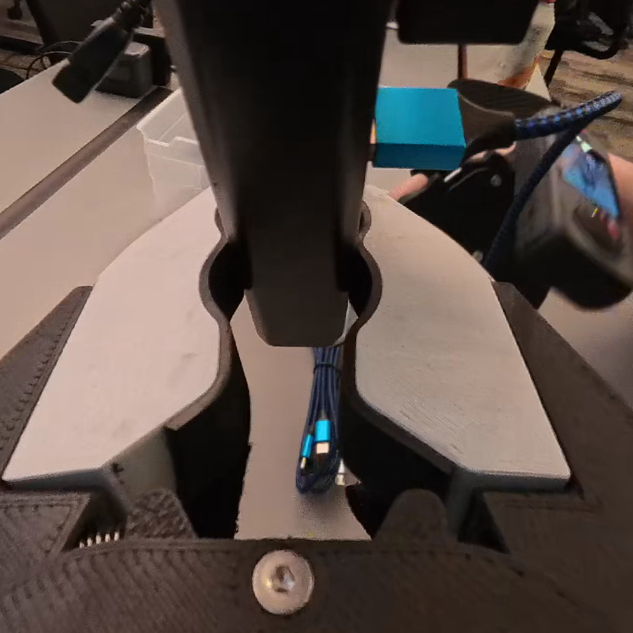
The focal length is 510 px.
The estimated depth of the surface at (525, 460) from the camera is 7 centimeters.
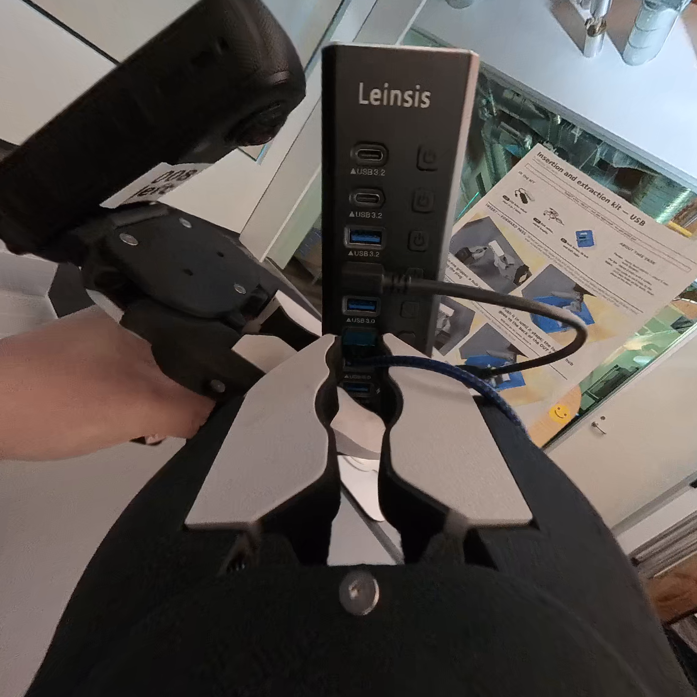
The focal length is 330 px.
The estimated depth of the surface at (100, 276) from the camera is 12 centimeters.
